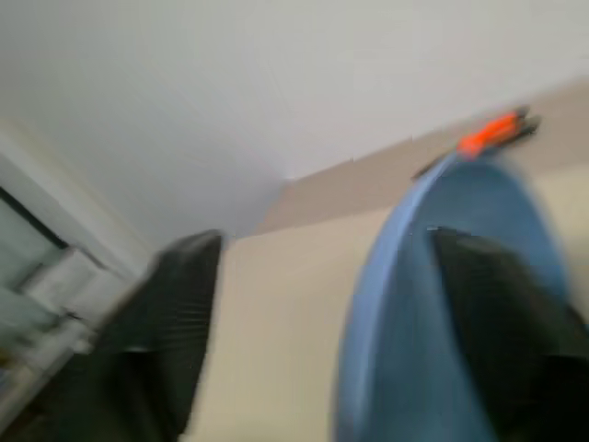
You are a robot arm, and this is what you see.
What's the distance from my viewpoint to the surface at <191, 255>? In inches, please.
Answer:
about 3.1 in
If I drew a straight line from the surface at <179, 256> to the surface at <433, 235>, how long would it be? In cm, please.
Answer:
about 6.5 cm
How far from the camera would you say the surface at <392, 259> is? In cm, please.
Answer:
about 9.8 cm
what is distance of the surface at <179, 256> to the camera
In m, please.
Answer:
about 0.077 m
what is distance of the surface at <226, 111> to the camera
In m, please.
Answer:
about 0.814 m
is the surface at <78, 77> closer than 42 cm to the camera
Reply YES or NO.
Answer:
NO
